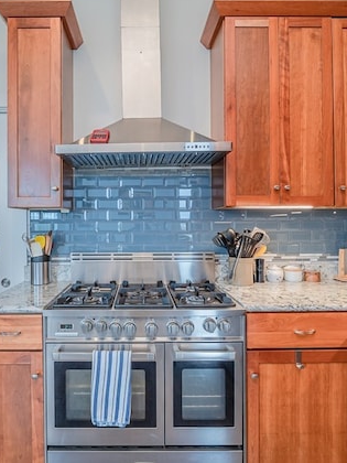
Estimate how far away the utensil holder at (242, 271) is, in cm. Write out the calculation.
Opposite edges: (242, 257), (242, 286)
Physical span ≈ 17.3 cm
Apparent span = 286 - 257 = 29 px
Focal length ≈ 350 px
Distance from the camera = focal length · physical span / apparent span = 350 · 17.3 / 29 = 208.8 cm
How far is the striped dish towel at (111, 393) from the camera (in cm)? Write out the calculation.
Opposite edges: (111, 350), (111, 427)
Physical span ≈ 35.2 cm
Apparent span = 427 - 350 = 77 px
Distance from the camera = focal length · physical span / apparent span = 350 · 35.2 / 77 = 160.0 cm
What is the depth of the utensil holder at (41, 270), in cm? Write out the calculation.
Opposite edges: (40, 255), (40, 285)
Physical span ≈ 18.9 cm
Apparent span = 285 - 255 = 30 px
Distance from the camera = focal length · physical span / apparent span = 350 · 18.9 / 30 = 220.5 cm
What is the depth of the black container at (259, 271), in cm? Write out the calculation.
Opposite edges: (259, 257), (259, 283)
Physical span ≈ 16.3 cm
Apparent span = 283 - 257 = 26 px
Distance from the camera = focal length · physical span / apparent span = 350 · 16.3 / 26 = 219.4 cm
